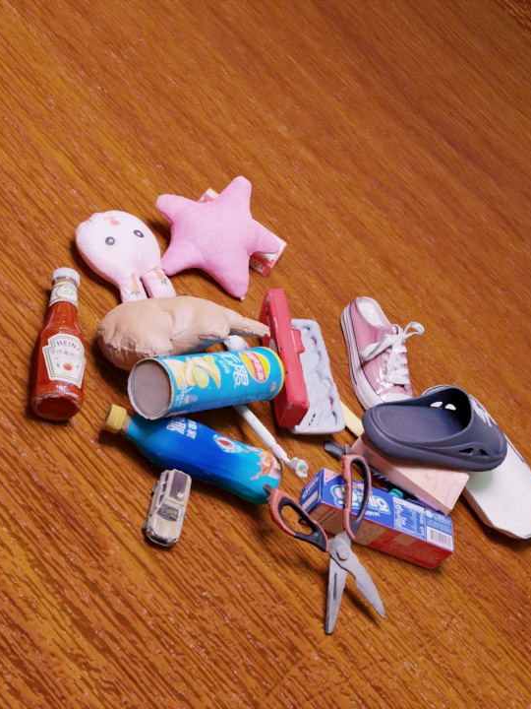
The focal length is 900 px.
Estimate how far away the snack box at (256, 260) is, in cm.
139.4
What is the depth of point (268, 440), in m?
1.108
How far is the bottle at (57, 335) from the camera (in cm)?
106.4
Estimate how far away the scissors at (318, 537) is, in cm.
108.2
